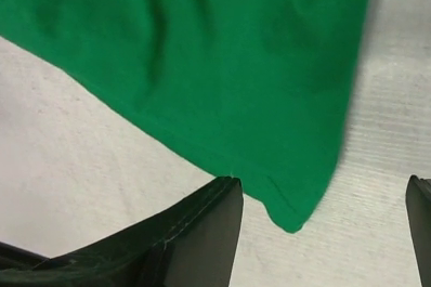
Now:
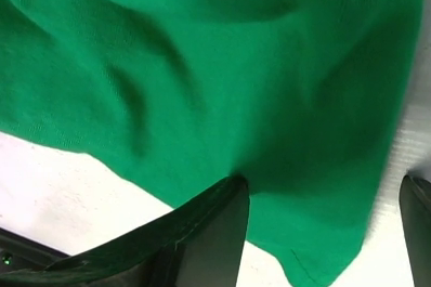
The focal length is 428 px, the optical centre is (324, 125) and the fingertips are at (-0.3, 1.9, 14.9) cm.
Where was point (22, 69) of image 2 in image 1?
out of view
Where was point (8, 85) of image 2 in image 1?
[57, 3]
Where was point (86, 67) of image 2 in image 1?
out of view
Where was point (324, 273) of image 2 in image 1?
[302, 203]
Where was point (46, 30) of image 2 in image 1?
out of view
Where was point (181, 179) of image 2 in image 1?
[185, 103]
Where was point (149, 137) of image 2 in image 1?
[164, 62]
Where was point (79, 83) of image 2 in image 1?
[116, 5]
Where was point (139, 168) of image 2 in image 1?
[149, 96]
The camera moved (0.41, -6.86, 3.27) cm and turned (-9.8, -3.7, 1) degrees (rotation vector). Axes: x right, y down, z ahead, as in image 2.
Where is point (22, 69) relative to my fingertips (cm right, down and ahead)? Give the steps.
In image 1: out of view, so can't triangulate
Depth ≈ 14.5 cm
Right of the camera ≈ -10.4 cm
Down from the camera ≈ -1.9 cm
Offset = (right, down, depth) - fingertips = (-10.4, -1.9, 14.5) - (-0.3, 1.9, 14.9) = (-10.1, -3.8, -0.4) cm
Is that point where the fingertips would close? no
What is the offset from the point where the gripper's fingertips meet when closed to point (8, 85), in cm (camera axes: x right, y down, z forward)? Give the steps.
In image 1: (57, 3)
Lens distortion: small
Corrected for the turn = (57, 3) rotated by (9.8, 3.7, -1) degrees = (76, -70)
Disparity in y = -70 - 85 = -155 px
Pixels from centre = -70 - 125 = -195 px
Depth = (focal length · move down - pixels from centre · move ahead) / disparity = (428 · (-6.86) - (-195) · 3.27) / (-155) = (-2936.08 - (-637.65)) / (-155) = -2298.43 / (-155) = 14.8 cm
Right of the camera ≈ -11.1 cm
Down from the camera ≈ -1.4 cm
Offset = (right, down, depth) - fingertips = (-11.1, -1.4, 14.8) - (-0.3, 1.9, 14.9) = (-10.8, -3.3, -0.1) cm
Is that point where the fingertips would close? no
